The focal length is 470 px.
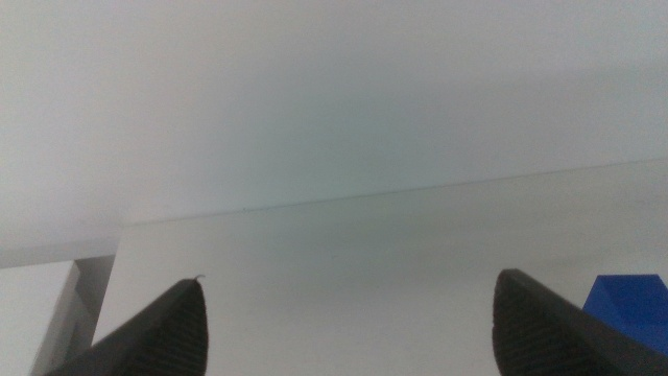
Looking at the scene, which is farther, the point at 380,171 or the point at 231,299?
the point at 380,171

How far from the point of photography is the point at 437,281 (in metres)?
0.58

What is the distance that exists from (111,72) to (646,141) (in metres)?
0.75

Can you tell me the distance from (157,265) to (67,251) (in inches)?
7.13

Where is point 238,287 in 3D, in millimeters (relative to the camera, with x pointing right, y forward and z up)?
(-126, 591, -121)

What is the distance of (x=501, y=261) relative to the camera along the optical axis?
1.980 feet

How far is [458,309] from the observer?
549mm

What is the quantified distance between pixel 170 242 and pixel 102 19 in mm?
298

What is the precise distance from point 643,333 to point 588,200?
373mm

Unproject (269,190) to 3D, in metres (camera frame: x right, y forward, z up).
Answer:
(-0.101, 0.685, 0.000)

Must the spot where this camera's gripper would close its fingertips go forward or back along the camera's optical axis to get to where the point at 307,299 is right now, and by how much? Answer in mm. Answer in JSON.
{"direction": "forward", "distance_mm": 454}

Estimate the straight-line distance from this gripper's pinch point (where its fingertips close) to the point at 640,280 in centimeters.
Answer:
35.6

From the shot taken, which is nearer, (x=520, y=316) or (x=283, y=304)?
(x=520, y=316)

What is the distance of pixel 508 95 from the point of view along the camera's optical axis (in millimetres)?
636

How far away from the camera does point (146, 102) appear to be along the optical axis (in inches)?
22.58

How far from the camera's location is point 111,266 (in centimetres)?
69.1

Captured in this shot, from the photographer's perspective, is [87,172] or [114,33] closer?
[114,33]

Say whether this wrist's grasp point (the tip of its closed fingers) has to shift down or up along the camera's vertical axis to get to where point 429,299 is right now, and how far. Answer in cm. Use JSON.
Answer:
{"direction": "down", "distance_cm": 10.1}

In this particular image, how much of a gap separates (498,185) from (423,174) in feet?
0.39

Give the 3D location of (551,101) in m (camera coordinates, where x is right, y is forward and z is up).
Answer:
(0.292, 0.652, 0.122)

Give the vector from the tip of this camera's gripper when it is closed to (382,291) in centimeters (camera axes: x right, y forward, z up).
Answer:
(4.9, 45.7, -9.5)

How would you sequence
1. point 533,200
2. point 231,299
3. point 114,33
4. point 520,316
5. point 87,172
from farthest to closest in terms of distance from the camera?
point 533,200, point 87,172, point 231,299, point 114,33, point 520,316

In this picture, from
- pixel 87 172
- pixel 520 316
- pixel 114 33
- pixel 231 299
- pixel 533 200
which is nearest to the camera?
pixel 520 316

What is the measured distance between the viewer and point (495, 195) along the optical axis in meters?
0.70

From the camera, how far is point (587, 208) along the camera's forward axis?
2.204 feet

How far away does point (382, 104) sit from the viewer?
619mm

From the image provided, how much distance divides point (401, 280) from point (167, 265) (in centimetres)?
30.6
